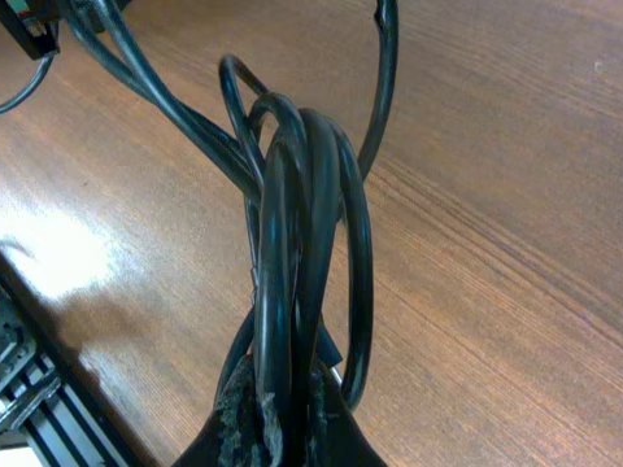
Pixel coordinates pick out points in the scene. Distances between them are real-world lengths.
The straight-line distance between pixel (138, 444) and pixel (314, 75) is 41.5 centimeters.
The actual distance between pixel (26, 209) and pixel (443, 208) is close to 48.1 centimeters.
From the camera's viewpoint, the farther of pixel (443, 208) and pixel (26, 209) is pixel (26, 209).
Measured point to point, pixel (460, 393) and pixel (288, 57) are 39.6 centimeters apart.
